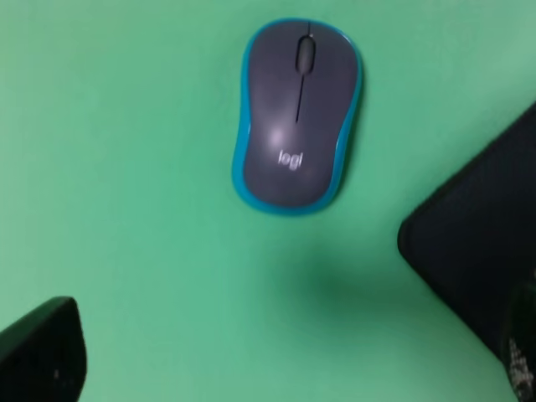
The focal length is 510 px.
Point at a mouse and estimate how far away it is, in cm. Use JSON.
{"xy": [302, 70], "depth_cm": 24.1}
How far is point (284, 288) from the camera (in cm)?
29.4
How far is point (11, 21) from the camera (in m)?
0.27
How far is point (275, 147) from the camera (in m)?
0.24
